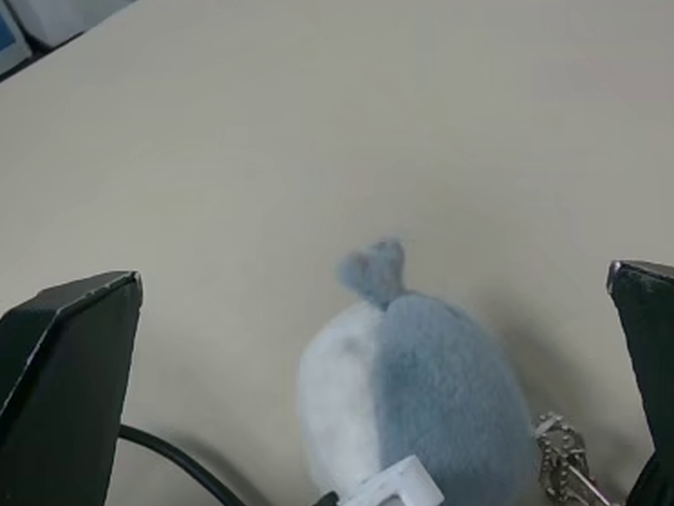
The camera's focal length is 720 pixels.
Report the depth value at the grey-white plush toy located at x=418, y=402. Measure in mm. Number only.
191
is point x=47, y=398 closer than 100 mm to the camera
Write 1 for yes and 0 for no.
1
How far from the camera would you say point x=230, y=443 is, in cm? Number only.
27.7
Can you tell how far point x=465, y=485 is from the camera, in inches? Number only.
7.4
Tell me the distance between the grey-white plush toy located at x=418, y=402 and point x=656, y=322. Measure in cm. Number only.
10.4
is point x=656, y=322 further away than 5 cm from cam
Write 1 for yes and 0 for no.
1
